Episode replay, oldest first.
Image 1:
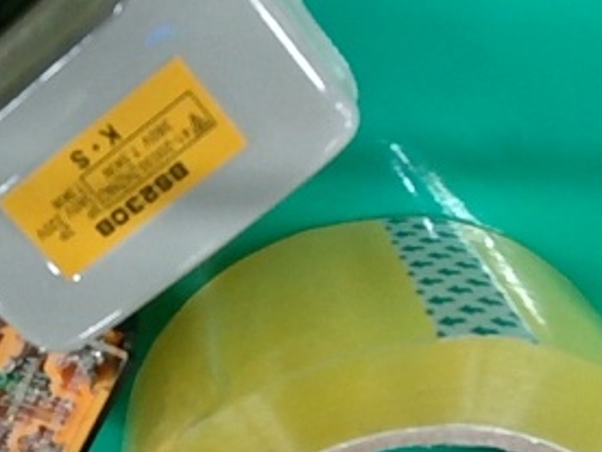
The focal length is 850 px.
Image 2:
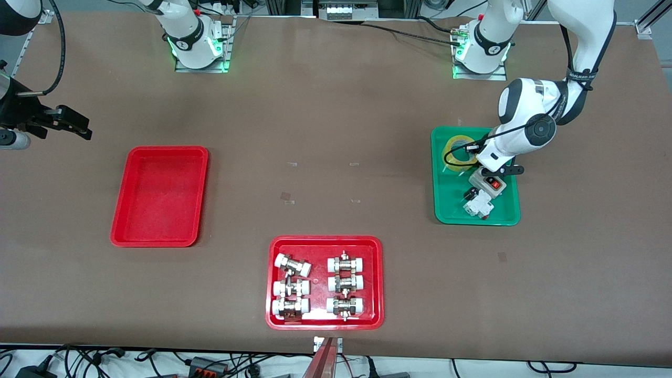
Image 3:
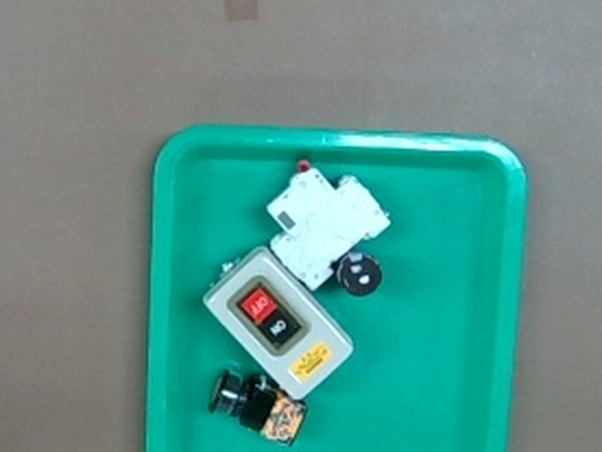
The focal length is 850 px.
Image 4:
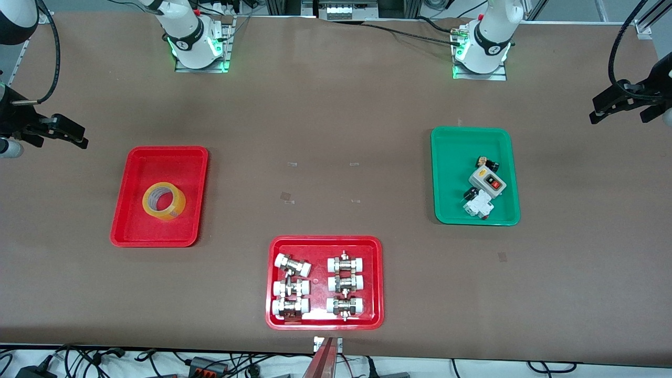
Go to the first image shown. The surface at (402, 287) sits 13.4 cm from the camera.
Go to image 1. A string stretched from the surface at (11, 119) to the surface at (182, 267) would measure 2.8 cm.
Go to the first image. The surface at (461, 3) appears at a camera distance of 14.9 cm.
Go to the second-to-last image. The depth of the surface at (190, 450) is 63.4 cm.
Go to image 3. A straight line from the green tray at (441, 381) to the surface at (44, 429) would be 30.3 cm long.
